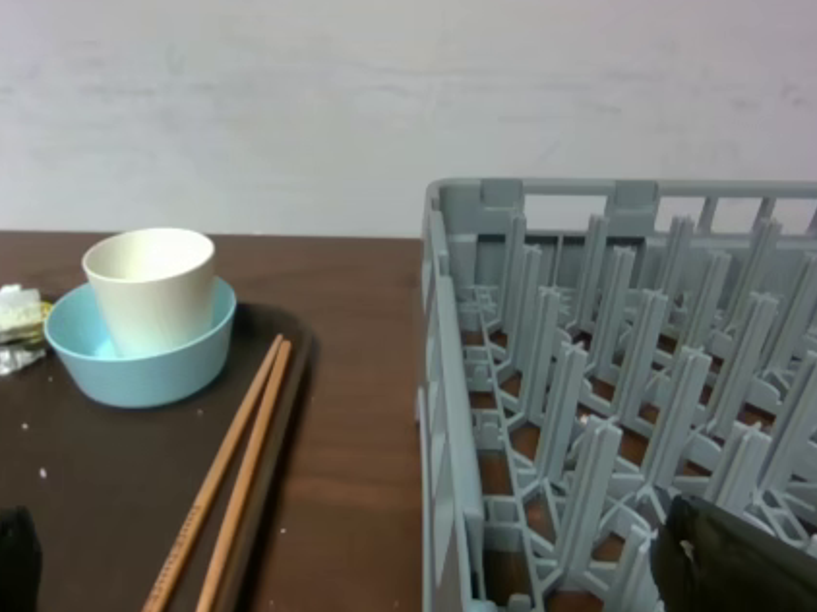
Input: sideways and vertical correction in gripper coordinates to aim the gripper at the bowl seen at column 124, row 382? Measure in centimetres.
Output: 12.5cm left and 11.1cm down
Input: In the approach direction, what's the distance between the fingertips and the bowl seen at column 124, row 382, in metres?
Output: 0.246m
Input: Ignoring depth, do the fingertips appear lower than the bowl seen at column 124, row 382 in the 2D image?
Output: yes
